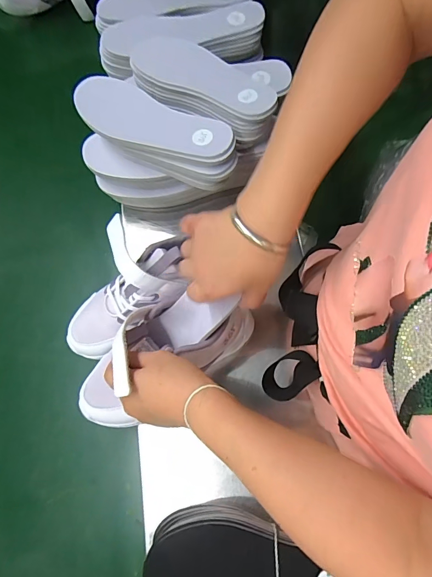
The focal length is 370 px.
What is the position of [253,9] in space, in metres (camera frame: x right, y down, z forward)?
(0.059, -0.413, 0.573)

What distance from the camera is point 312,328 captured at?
1.155 feet

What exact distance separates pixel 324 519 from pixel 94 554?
31.3cm

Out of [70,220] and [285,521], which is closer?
[285,521]

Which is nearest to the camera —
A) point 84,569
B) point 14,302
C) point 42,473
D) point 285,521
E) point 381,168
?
point 285,521

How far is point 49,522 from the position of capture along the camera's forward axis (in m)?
0.42

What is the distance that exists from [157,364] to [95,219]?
31.6 centimetres

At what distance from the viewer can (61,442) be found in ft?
1.50

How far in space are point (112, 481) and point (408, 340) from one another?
15.55 inches

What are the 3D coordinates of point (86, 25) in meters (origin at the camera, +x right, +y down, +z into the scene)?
(-0.238, -0.488, 0.739)

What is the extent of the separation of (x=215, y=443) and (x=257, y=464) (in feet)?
0.13

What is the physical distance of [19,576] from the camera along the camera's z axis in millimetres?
402

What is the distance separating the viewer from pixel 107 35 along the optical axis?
0.57 m

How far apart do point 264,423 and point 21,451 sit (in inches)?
13.63

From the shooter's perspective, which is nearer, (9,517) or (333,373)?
(333,373)

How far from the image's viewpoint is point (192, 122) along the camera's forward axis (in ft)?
1.41

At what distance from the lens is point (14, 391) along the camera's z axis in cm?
48.5

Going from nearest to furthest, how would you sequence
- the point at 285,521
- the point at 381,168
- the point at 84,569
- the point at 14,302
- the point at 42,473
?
1. the point at 285,521
2. the point at 84,569
3. the point at 42,473
4. the point at 14,302
5. the point at 381,168

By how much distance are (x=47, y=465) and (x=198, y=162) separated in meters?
0.40

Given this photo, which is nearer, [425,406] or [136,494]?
[425,406]

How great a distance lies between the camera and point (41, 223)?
0.58m

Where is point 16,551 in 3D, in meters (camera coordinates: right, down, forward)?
(-0.224, 0.299, 0.411)

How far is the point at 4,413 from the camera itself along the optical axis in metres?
0.47
